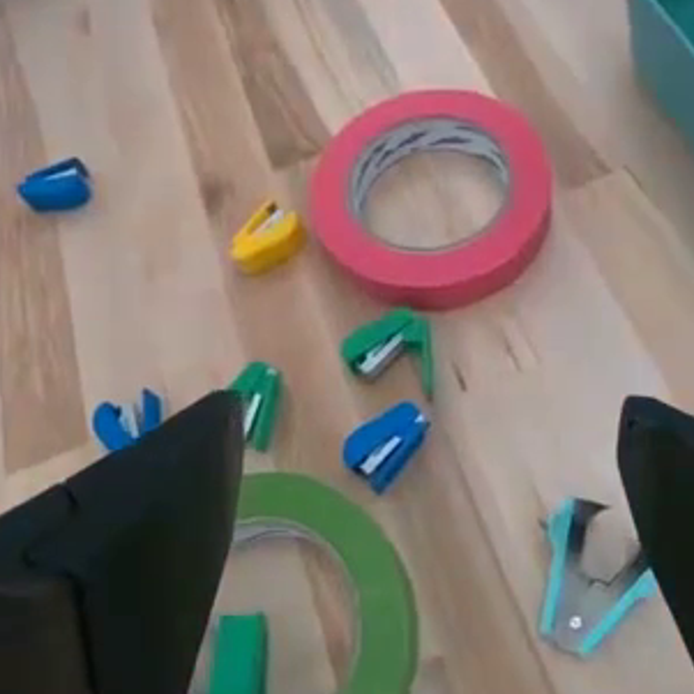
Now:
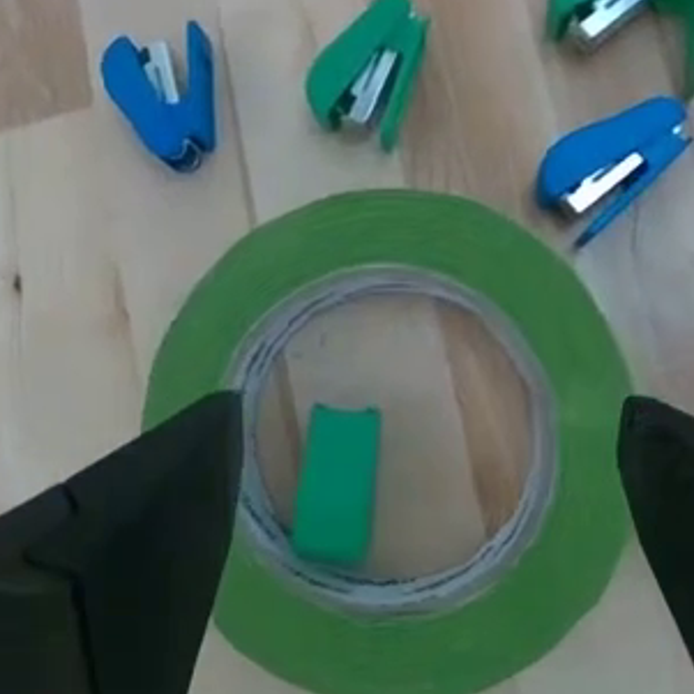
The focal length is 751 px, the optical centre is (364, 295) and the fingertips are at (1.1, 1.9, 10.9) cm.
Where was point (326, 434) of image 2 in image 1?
[228, 632]
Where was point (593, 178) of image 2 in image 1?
[374, 453]
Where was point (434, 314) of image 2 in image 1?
[296, 548]
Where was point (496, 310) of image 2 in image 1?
[320, 537]
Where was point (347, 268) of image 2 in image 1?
[241, 521]
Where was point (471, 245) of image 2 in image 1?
[310, 503]
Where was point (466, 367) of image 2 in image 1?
[319, 580]
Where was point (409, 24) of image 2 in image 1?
[267, 378]
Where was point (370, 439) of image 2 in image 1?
[259, 635]
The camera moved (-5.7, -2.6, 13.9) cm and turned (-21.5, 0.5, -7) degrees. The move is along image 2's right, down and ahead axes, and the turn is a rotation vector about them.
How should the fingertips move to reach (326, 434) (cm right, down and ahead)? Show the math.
In image 1: (228, 632)
Lens distortion: small
With the camera's turn undone = (228, 632) rotated by (21.5, -0.5, 7) degrees = (212, 314)
Parallax in y = 314 − 434 = -120 px
Pixels from centre = 314 − 295 = 19 px
Depth = (focal length × move down − pixels from centre × move ahead) ÷ parallax = (751 × (-2.6) − 19 × 13.9) ÷ (-120) = (-1952.6 − 264.1) ÷ (-120) = -2216.7 ÷ (-120) = 18.5 cm
Right of the camera = (x − centre x) × depth ÷ focal length = (326 − 364) × 18.5 ÷ 751 = -0.9 cm
Down from the camera = (y − centre y) × depth ÷ focal length = (434 − 295) × 18.5 ÷ 751 = 3.4 cm
Offset = (right, down, depth) − fingertips = (-0.9, 3.4, 18.5) − (1.1, 1.9, 10.9) = (-2.0, 1.5, 7.6) cm
Between the fingers? no
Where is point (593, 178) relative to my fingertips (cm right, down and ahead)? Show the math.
In image 1: (374, 453)
Lens distortion: small
With the camera's turn undone = (374, 453) rotated by (21.5, -0.5, 7) degrees = (365, 168)
Parallax in x = 365 − 593 = -228 px
Pixels from centre = 365 − 364 = 1 px
Depth = (focal length × move right − pixels from centre × move ahead) ÷ parallax = (751 × (-5.7) − 1 × 13.9) ÷ (-228) = (-4280.7 − 13.9) ÷ (-228) = -4294.6 ÷ (-228) = 18.8 cm
Right of the camera = (x − centre x) × depth ÷ focal length = (593 − 364) × 18.8 ÷ 751 = 5.7 cm
Down from the camera = (y − centre y) × depth ÷ focal length = (178 − 295) × 18.8 ÷ 751 = -2.9 cm
Offset = (right, down, depth) − fingertips = (5.7, -2.9, 18.8) − (1.1, 1.9, 10.9) = (4.6, -4.8, 7.9) cm
Between the fingers? no
